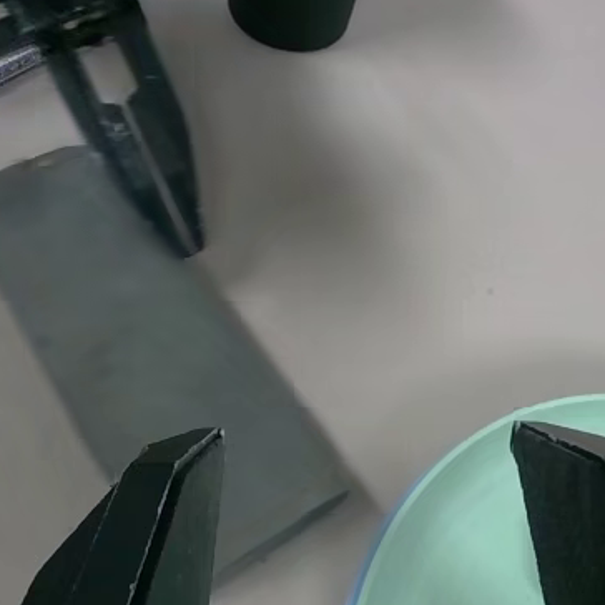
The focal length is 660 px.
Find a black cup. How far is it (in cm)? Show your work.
Position in the image: (293, 7)
Edge pixels: (233, 17), (349, 17)
Size in pixels = 349 − 233 = 116 px
Physical size ≈ 4.8 cm
Distance from the camera = focal length × physical size ÷ size in pixels = 660 × 4.8 ÷ 116 = 27.3 cm
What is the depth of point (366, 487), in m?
0.205
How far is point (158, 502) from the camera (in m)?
0.073
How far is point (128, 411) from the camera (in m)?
0.198
